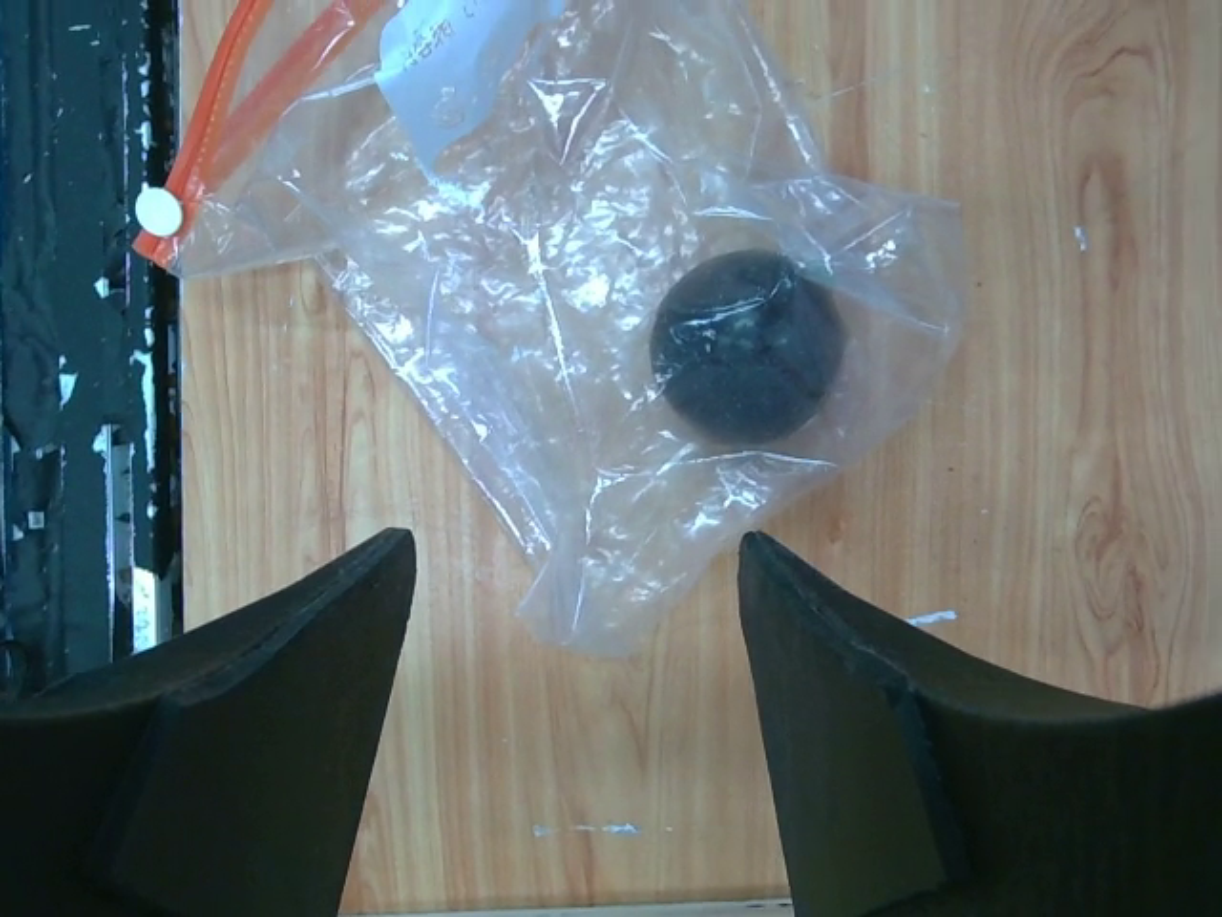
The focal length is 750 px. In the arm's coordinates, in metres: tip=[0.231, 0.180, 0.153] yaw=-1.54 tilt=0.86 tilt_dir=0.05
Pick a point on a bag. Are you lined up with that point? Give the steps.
Bag: at (556, 287)
Where the gripper would land, going straight down: (597, 503)
Gap right in the image ≈ -0.016 m
Gap up in the image ≈ 0.084 m
Image right, in the arm's axes = (cos(yaw), sin(yaw)) = (cos(-1.54), sin(-1.54)) = (0.031, -1.000)
Image up, in the arm's axes = (-sin(yaw), cos(yaw)) = (1.000, 0.031)
Move = gap right * image right + gap up * image up = -0.016 * (0.031, -1.000) + 0.084 * (1.000, 0.031) = (0.084, 0.019) m
Target = tip + move = (0.231, 0.180) + (0.084, 0.019) = (0.315, 0.199) m
Distance to move = sqrt(0.084^2 + 0.019^2) = 0.086 m
Lined up (within 0.02 m)? 0.086 >= 0.02, so no
